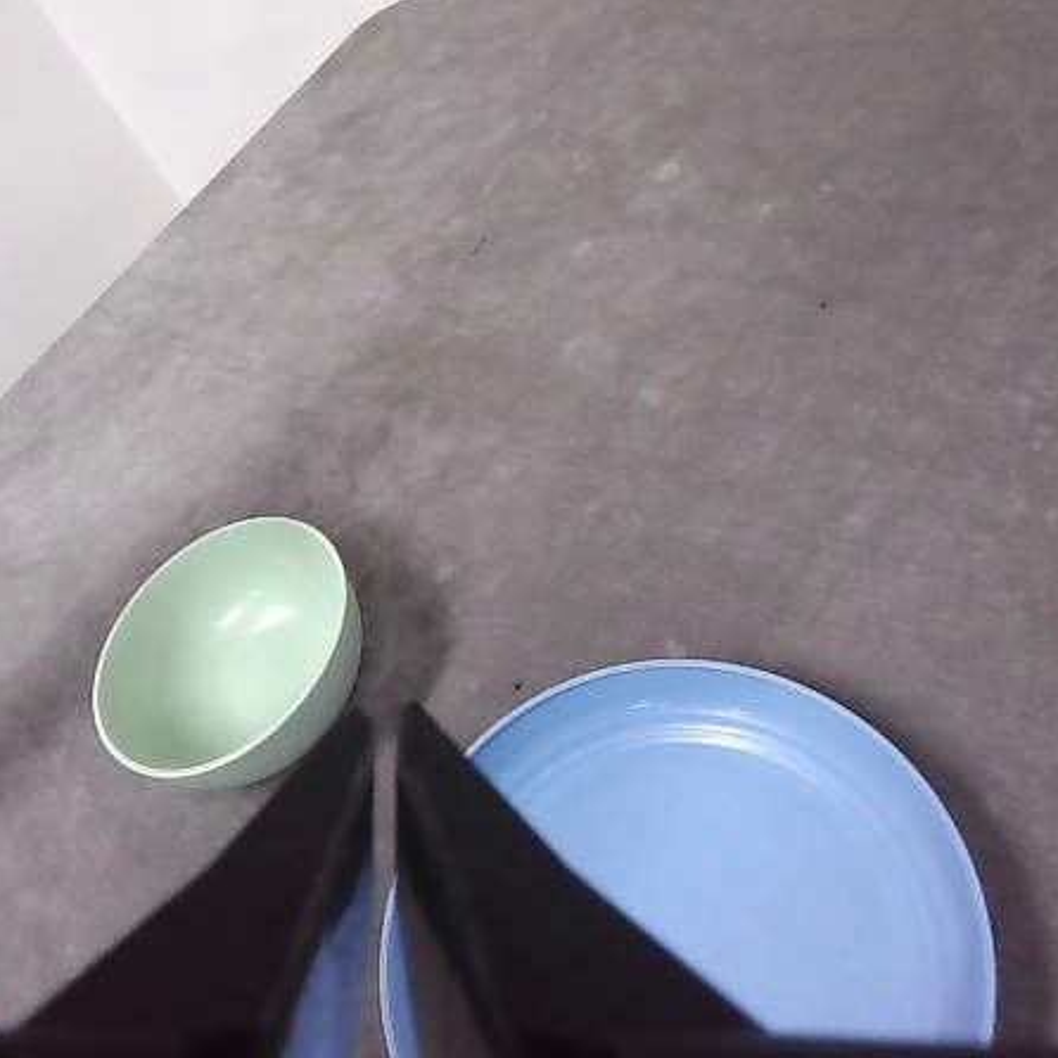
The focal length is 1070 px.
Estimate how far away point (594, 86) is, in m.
0.743
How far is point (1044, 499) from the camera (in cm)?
41.0
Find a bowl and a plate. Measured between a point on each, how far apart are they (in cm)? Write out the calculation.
Bowl: pixel (231, 655), depth ≈ 55.6 cm
Plate: pixel (722, 798), depth ≈ 39.5 cm
Gap across the image ≈ 20.5 cm
Depth gap = 55.6 - 39.5 = 16.1 cm
Total distance = √(gap across the image² + depth gap²) = √(20.5² + 16.1²) = 26.1 cm
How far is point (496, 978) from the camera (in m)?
0.071
